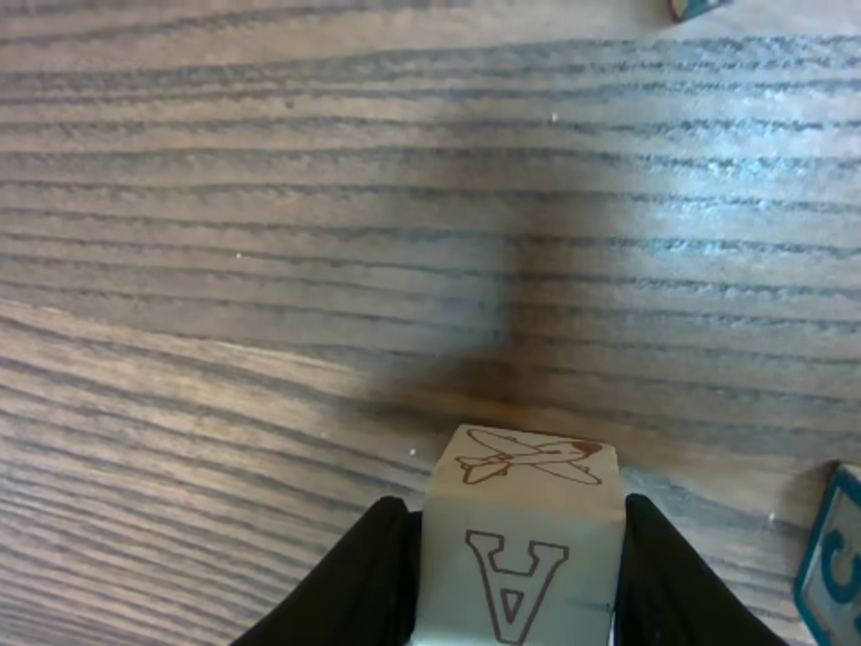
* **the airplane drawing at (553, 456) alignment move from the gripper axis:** 1.1 centimeters to the right / 0.6 centimeters up.
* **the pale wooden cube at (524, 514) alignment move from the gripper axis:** 0.5 centimeters to the right / 1.2 centimeters up.
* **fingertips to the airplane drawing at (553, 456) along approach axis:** 1.1 centimeters.
